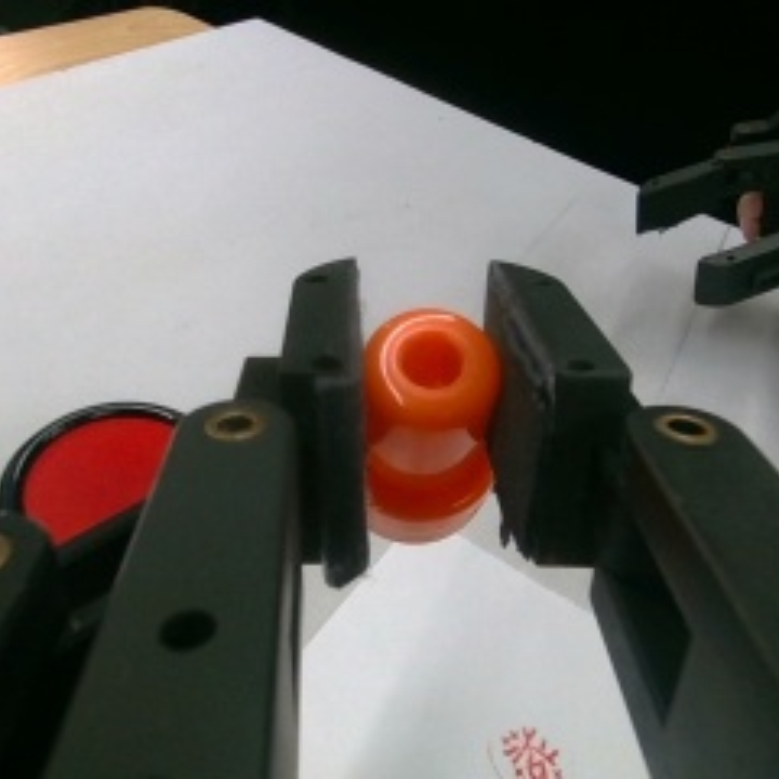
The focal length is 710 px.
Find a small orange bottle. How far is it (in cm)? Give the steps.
Position in the image: (433, 374)
Edges: (431, 309), (431, 540)
Apparent size = 540 - 309 = 231 px
True size ≈ 3.5 cm
Distance = focal length · true size / apparent size = 710 · 3.5 / 231 = 10.8 cm
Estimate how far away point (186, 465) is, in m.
0.07
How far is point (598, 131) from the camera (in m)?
0.67
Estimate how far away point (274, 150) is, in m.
0.41
